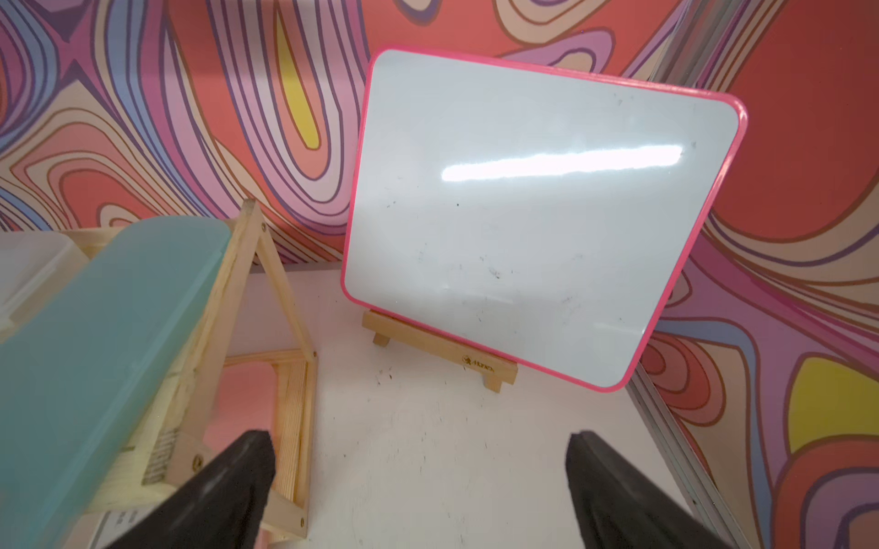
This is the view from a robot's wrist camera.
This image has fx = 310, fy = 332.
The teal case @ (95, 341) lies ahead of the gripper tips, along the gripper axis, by 2.3 in.
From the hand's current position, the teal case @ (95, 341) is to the left.
